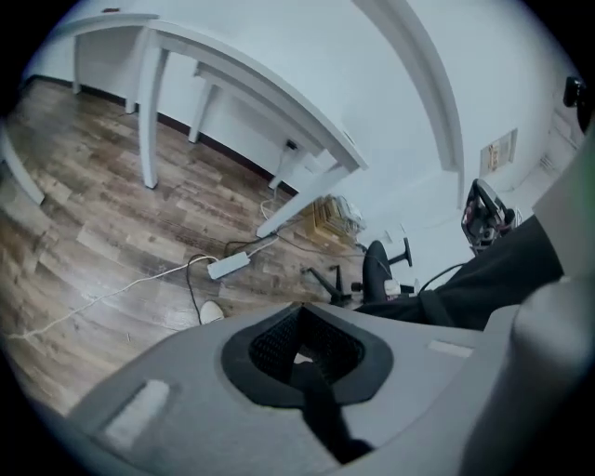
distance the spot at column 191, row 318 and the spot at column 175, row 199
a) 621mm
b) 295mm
a
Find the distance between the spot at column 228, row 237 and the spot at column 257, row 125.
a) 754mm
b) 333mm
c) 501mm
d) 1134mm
a
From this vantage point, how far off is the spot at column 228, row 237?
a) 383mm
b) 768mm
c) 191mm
b
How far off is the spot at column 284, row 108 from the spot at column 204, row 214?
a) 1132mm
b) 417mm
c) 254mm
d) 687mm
d
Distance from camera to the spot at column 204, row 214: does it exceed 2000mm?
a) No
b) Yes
a
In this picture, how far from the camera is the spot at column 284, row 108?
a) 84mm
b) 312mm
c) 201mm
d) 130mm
b
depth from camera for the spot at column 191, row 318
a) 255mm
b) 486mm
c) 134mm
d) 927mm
b
